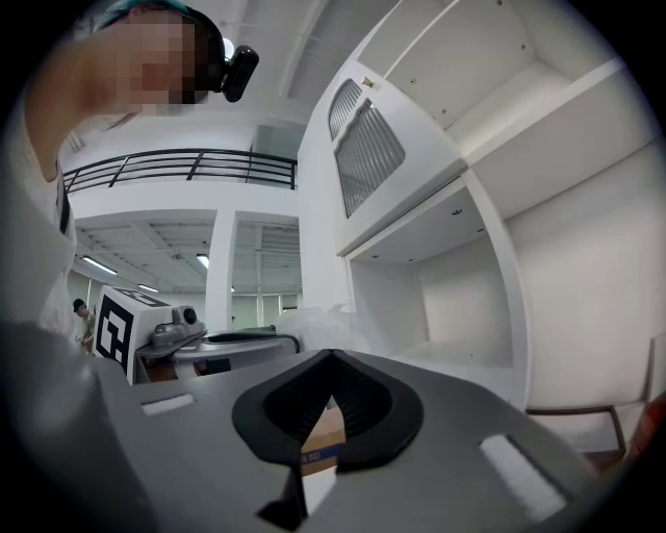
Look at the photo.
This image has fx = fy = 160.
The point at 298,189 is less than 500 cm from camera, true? Yes.
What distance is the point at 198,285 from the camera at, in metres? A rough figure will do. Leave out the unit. 4.21
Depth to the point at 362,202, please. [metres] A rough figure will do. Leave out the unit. 0.29
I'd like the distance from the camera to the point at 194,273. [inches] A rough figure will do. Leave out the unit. 137
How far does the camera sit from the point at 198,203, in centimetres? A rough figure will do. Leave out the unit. 143
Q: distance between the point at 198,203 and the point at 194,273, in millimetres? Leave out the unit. 3159
